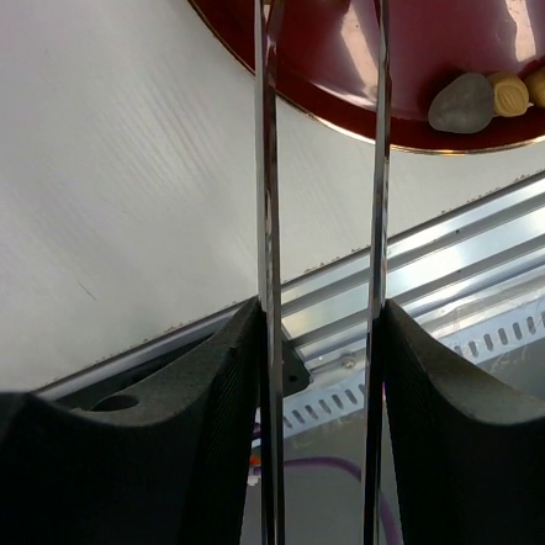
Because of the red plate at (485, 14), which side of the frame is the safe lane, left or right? left
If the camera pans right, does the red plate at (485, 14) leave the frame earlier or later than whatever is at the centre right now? later
